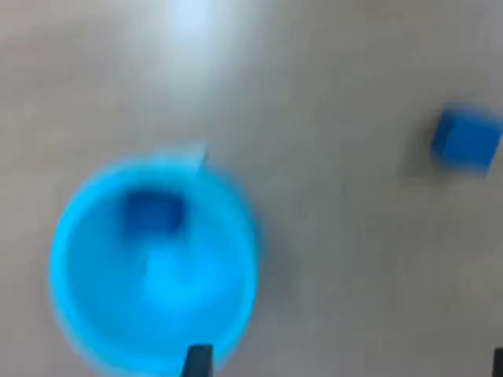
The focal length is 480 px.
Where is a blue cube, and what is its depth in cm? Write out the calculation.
Position in the image: (465, 141)
Opposite edges: (437, 129), (496, 148)
Size in the image = sqrt((496 - 437)^2 + (148 - 129)^2) = 62 px
Physical size ≈ 3.2 cm
Distance = focal length * physical size / size in the image = 480 * 3.2 / 62 = 24.8 cm
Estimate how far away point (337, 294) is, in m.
0.298
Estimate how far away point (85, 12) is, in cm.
28.5
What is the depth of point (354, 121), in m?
0.279
